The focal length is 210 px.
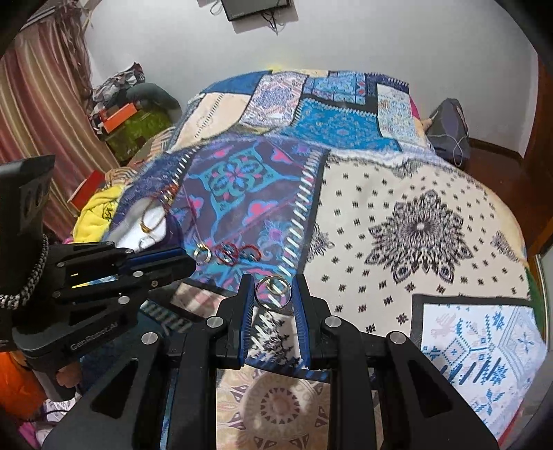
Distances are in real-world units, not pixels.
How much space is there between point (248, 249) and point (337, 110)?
505 mm

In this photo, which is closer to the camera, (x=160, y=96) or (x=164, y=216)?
(x=164, y=216)

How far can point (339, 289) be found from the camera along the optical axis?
0.16m

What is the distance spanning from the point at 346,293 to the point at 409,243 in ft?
0.21

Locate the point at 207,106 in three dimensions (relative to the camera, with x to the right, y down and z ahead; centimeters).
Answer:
(-20.2, -39.8, 59.4)

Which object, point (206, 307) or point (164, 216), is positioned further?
point (164, 216)

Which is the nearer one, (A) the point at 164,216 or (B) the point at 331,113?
(A) the point at 164,216

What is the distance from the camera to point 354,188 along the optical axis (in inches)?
8.32

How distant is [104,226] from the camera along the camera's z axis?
0.47m

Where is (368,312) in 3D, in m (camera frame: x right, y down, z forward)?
(0.065, 0.054, 0.122)

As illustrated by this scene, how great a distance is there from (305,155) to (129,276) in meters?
0.24

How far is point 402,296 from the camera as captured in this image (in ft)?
0.37

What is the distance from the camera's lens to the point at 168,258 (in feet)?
0.48

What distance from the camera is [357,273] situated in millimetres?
160

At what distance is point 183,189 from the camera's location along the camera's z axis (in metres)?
0.29

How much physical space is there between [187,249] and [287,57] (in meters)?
1.39

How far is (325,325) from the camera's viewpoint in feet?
0.25
